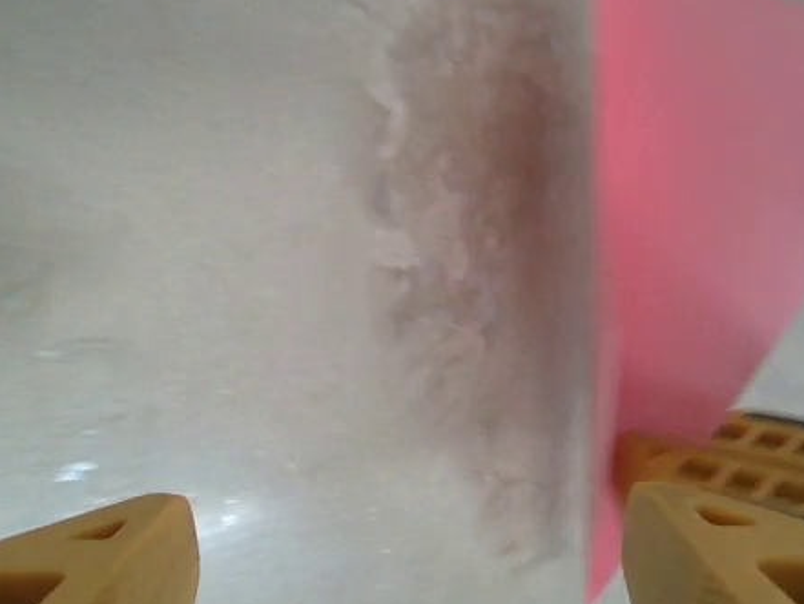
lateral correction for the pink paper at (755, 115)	right
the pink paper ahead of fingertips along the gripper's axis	11 cm
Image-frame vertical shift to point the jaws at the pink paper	up
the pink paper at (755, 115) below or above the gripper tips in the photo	above
